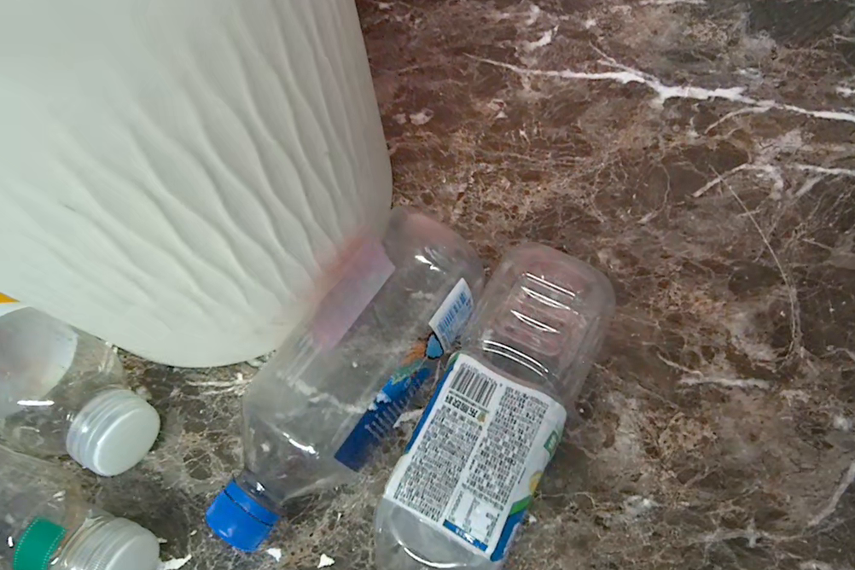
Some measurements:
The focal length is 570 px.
Input: Suppose I flip the picture like a mirror. Where does the blue-capped bottle near (351,370) land relative to the white-labelled bottle near (9,363): left or right?
Output: left
Input: Is it accurate to tell a viewer of this photo that the blue-capped bottle near (351,370) sits on the left side of the white-labelled bottle near (9,363)?
Output: no
